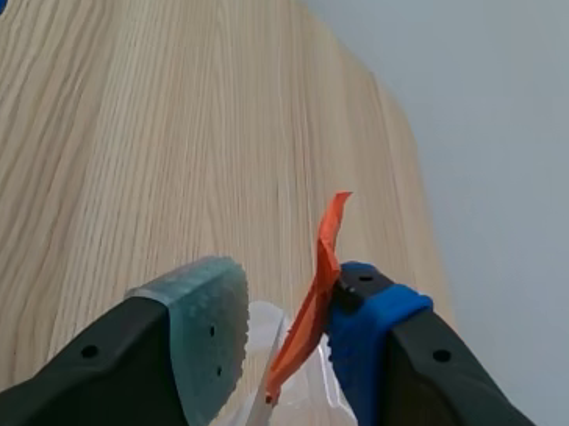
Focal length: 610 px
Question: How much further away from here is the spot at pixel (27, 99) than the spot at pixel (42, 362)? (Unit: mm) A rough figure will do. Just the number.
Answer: 65

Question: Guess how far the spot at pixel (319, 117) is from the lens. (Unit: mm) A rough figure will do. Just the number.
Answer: 574

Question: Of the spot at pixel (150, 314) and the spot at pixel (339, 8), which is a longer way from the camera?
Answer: spot at pixel (339, 8)

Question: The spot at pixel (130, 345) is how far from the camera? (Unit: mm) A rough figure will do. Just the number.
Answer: 89

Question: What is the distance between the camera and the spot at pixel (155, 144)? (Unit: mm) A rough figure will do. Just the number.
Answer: 372

